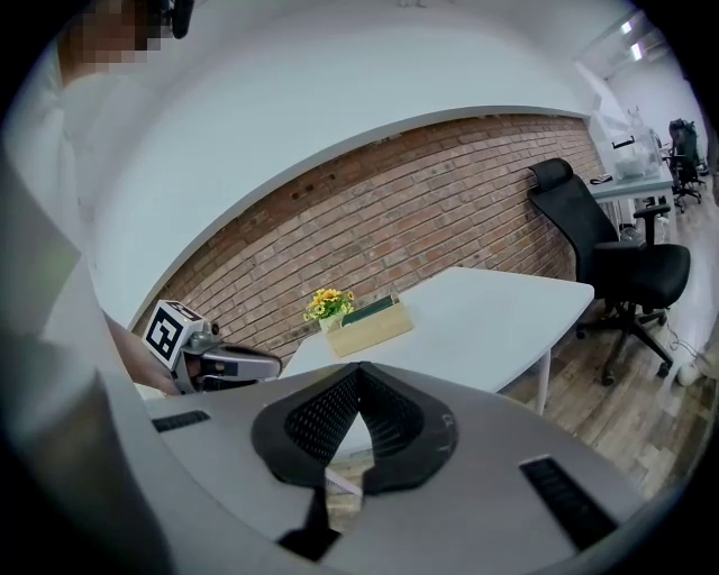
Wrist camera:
Comparing the spot at (483, 332) with the container at (366, 325), the nearer to the camera is the spot at (483, 332).
In the real scene, the container at (366, 325) and the spot at (236, 289) are separated by 75.7 cm, point to point.
From the lens, the spot at (457, 345) is about 28.9 cm away.
The distance from the camera to the spot at (464, 299) comes out to 42.9 cm.
In camera coordinates, the spot at (234, 315) has a depth of 79.7 cm.
From where the picture was taken, the spot at (354, 151) is about 67.8 cm away.
The z-distance from the camera to the spot at (372, 279) is 76.3 cm.
